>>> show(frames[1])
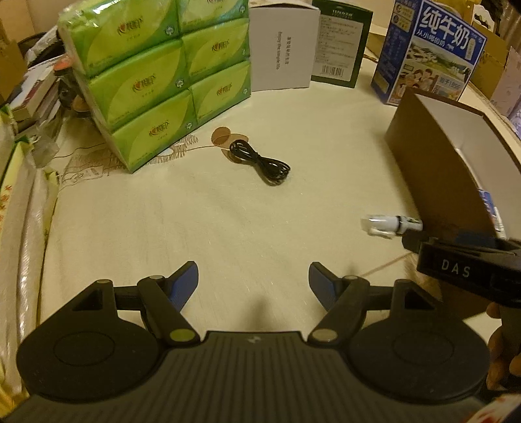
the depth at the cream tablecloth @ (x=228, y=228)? 28.9 cm.
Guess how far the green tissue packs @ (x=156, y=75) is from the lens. 26.2 cm.
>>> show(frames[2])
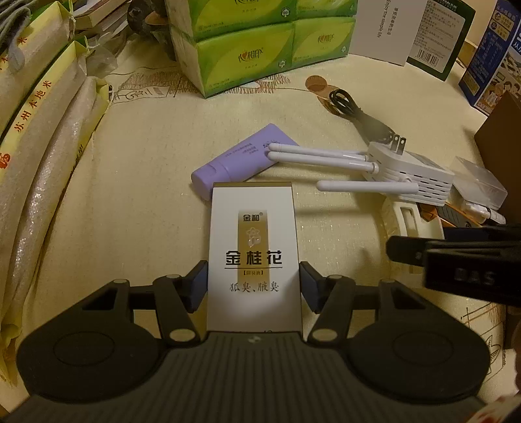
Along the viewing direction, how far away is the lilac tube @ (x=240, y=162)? 20.8 cm.
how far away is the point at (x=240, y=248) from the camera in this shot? 14.4 cm.
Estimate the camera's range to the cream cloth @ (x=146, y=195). 21.7 cm.
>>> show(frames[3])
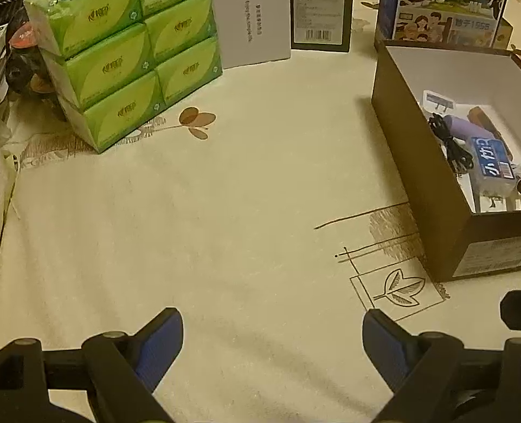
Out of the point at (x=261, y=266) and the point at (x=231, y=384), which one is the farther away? The point at (x=261, y=266).
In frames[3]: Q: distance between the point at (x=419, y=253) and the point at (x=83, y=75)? 48.3 cm.
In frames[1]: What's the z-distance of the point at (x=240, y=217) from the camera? 29.7 cm.
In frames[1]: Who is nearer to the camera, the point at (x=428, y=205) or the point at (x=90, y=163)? The point at (x=428, y=205).
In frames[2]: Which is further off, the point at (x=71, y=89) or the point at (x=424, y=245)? The point at (x=71, y=89).
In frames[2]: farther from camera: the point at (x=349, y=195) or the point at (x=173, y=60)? The point at (x=173, y=60).
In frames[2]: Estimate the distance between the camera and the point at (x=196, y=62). 23.3 cm.
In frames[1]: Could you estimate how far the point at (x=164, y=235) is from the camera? 28.1 cm.
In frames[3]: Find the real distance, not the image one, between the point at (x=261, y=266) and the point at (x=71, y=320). 22.5 cm.
